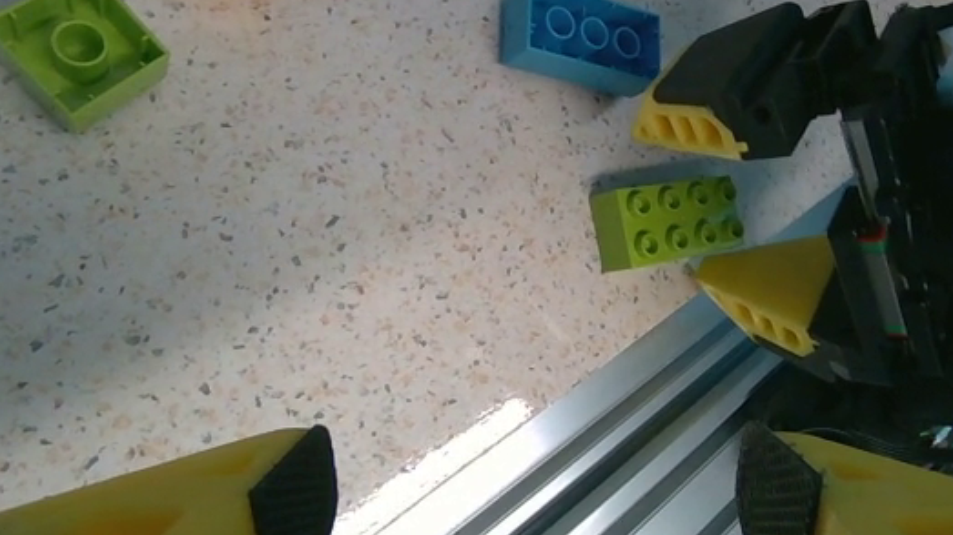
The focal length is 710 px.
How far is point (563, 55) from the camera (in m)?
0.267
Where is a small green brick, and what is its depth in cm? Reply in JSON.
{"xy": [77, 46], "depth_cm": 19.3}
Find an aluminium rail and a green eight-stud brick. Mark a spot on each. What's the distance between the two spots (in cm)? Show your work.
Aluminium rail: pixel (675, 446), depth ≈ 29.5 cm
Green eight-stud brick: pixel (667, 219), depth ≈ 28.6 cm
Offset across the image ≈ 9.5 cm
Depth offset = 29.5 - 28.6 = 0.9 cm
Straight-line distance = √(offset across the image² + depth offset²) = √(9.5² + 0.9²) = 9.5 cm
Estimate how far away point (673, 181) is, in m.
0.291
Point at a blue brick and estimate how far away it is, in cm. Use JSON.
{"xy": [578, 35], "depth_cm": 27.8}
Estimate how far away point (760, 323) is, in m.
0.279
